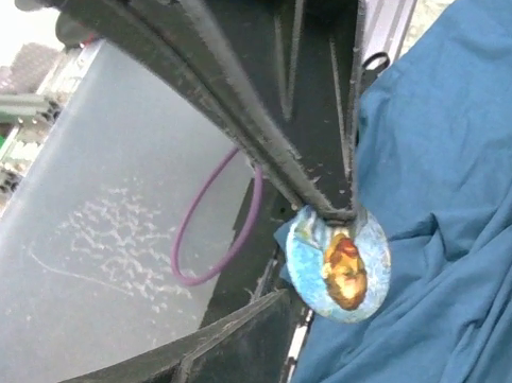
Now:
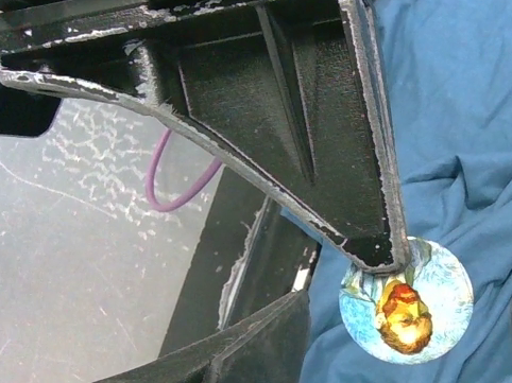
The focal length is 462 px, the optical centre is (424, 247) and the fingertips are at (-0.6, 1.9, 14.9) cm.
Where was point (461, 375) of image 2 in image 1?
out of view
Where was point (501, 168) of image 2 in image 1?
[472, 221]
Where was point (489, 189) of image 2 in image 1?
[463, 241]
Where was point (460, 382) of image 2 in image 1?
out of view
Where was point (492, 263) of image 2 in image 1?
[470, 304]
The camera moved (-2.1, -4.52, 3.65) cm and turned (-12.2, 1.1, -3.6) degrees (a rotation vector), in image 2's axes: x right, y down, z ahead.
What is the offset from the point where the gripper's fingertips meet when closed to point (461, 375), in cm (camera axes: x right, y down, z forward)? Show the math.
Same point in image 1: out of view, so can't triangulate
Depth ≈ 34.5 cm
Right of the camera = (x − centre x) × depth / focal length = (461 − 424) × 34.5 / 462 = 2.8 cm
Down from the camera = (y − centre y) × depth / focal length = (375 − 247) × 34.5 / 462 = 9.6 cm
From the fingertips = (right, down, depth) − fingertips = (2.8, 9.6, 34.5) − (-0.6, 1.9, 14.9) = (3.4, 7.7, 19.6) cm
Would the fingertips close on that exact spot? no
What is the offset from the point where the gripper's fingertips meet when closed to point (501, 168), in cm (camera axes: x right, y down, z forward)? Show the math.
Same point in image 1: (472, 221)
Lens distortion: small
Corrected for the turn = (472, 221) rotated by (12.2, -1.1, 3.6) degrees = (469, 123)
Disparity in y = 123 − 168 = -45 px
Pixels from centre = 123 − 247 = -124 px
Depth = (focal length × move down − pixels from centre × move ahead) / disparity = (462 × (-4.52) − (-124) × 3.65) / (-45) = (-2088.24 − (-452.6)) / (-45) = -1635.64 / (-45) = 36.3 cm
Right of the camera = (x − centre x) × depth / focal length = (501 − 424) × 36.3 / 462 = 6.0 cm
Down from the camera = (y − centre y) × depth / focal length = (168 − 247) × 36.3 / 462 = -6.2 cm
From the fingertips = (right, down, depth) − fingertips = (6.0, -6.2, 36.3) − (-0.6, 1.9, 14.9) = (6.6, -8.1, 21.4) cm
Would the fingertips close on that exact spot? no
